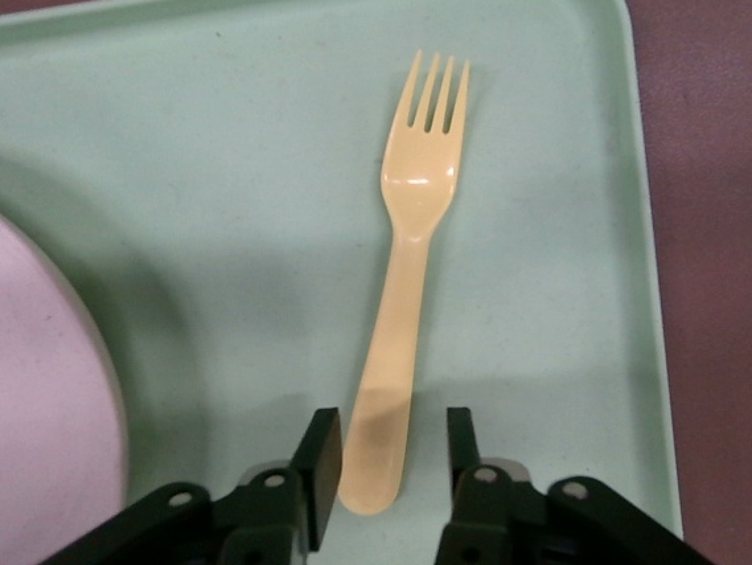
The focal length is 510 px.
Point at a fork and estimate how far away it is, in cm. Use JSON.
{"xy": [420, 160], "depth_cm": 16.8}
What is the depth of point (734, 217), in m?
0.178
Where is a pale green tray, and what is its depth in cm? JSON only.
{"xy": [192, 138], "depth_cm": 17.4}
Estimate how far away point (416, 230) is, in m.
0.170
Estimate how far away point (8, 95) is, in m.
0.174
